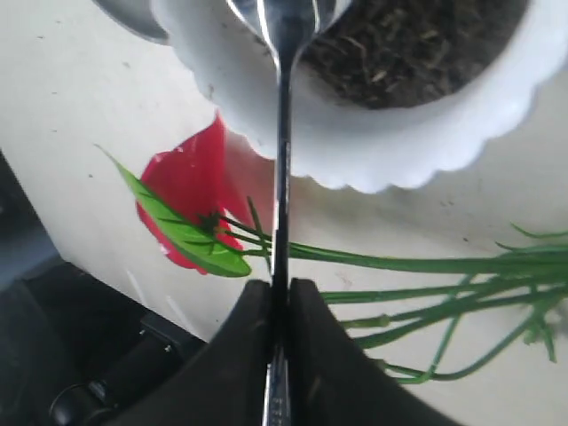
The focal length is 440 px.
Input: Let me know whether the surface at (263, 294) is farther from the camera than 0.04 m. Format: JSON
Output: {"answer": true}
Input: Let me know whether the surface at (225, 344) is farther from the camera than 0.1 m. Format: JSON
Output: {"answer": false}
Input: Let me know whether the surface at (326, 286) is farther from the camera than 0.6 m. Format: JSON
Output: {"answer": false}
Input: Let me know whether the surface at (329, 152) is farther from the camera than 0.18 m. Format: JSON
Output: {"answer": false}
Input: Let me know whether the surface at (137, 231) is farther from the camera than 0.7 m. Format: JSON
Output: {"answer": false}
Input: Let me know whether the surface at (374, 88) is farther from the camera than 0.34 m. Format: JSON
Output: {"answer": false}
